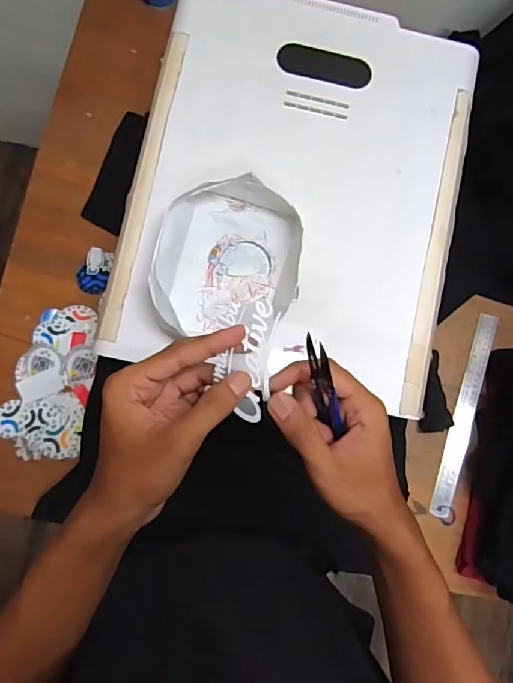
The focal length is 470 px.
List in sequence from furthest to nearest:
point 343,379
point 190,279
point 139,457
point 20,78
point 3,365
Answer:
1. point 20,78
2. point 3,365
3. point 190,279
4. point 343,379
5. point 139,457

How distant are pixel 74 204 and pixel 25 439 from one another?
361mm

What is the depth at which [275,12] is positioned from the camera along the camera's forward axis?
0.615 m

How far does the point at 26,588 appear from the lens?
0.303 meters

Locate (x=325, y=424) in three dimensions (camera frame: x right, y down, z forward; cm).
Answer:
(5.1, 6.1, 34.1)

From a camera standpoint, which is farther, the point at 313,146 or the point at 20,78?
the point at 20,78

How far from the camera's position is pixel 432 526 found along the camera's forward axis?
69.5 cm

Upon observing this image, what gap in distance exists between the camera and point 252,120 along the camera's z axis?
595 millimetres

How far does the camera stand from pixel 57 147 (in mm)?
745

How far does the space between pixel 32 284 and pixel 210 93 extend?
14.95 inches

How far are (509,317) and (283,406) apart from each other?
584 millimetres

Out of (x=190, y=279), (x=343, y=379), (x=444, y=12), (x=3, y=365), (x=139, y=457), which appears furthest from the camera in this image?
(x=444, y=12)

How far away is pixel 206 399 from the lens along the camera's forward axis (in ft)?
1.003

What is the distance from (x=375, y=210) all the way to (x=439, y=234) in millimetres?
85

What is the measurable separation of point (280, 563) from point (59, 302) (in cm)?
50.1

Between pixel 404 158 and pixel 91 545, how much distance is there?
21.72 inches

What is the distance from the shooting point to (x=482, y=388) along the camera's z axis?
722 mm

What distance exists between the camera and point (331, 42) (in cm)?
61.5

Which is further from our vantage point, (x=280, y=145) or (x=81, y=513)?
(x=280, y=145)

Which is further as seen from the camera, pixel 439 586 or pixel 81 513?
pixel 439 586

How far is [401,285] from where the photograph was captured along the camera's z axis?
575mm

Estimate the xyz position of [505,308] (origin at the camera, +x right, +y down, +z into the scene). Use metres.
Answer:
(0.400, -0.052, 0.741)

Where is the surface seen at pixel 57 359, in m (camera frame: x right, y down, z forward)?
(-0.291, 0.026, 0.687)
